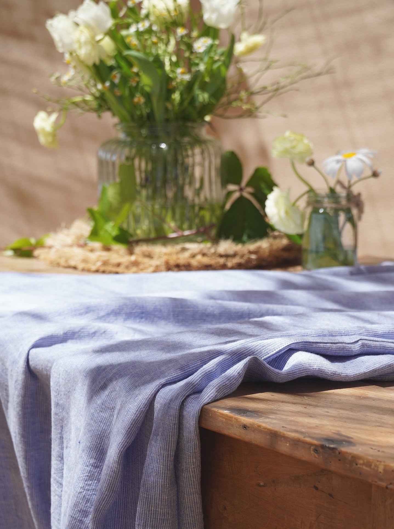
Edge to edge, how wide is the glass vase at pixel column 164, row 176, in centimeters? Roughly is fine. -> 18
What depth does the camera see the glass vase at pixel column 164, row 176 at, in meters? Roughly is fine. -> 1.22
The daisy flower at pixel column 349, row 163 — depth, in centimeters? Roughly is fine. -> 109
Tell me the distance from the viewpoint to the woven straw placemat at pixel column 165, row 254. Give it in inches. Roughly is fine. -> 46
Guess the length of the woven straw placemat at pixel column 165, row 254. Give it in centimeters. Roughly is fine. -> 36
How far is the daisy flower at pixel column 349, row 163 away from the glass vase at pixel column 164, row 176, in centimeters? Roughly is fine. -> 27
